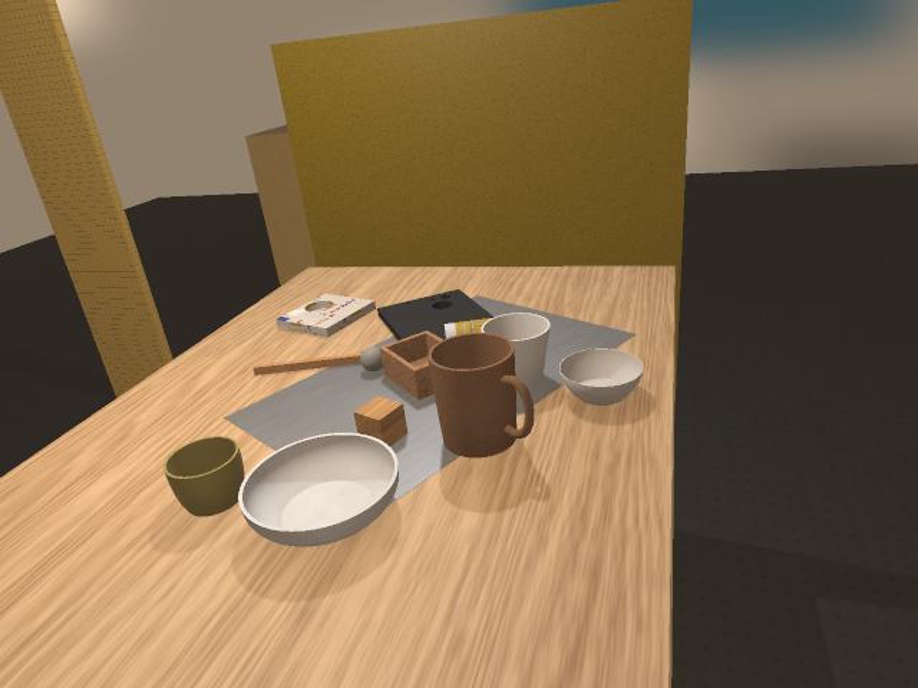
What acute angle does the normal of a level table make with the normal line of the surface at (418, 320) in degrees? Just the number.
0
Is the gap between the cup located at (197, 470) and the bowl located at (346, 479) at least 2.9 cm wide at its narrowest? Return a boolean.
false
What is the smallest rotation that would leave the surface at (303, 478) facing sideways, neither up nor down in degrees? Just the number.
55
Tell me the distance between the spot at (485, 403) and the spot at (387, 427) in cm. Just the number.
12.8
